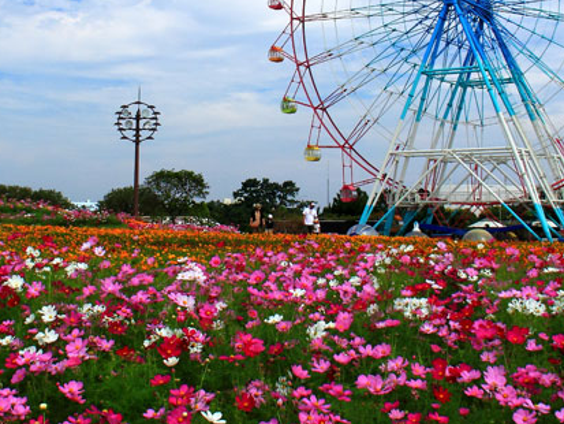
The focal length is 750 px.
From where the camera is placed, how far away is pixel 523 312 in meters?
4.56

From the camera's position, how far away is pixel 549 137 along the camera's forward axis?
1989cm

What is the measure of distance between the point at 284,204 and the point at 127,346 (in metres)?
47.6

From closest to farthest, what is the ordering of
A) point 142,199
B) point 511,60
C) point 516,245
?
point 516,245 < point 511,60 < point 142,199

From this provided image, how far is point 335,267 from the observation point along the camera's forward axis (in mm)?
6067

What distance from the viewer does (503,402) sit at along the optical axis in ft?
11.3

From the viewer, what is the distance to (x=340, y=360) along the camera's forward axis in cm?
354

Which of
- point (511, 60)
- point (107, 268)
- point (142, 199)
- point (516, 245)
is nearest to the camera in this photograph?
point (107, 268)

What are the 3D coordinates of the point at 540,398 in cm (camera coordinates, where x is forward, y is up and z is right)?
(374, -87, 121)

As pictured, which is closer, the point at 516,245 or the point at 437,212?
the point at 516,245

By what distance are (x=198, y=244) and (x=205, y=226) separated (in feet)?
43.6

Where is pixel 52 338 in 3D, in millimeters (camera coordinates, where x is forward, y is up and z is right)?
(3730, -628, -1147)

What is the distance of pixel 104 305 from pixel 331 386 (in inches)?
65.4

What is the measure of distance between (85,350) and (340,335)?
144 centimetres

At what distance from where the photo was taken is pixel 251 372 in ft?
13.0

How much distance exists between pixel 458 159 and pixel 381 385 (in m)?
17.4

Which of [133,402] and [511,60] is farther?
[511,60]

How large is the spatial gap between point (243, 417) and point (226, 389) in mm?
380

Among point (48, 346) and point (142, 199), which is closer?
point (48, 346)

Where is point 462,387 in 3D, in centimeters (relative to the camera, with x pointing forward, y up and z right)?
(386, -85, 88)

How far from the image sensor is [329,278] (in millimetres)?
5533

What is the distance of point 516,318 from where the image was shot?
4687 mm

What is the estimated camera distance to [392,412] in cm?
323
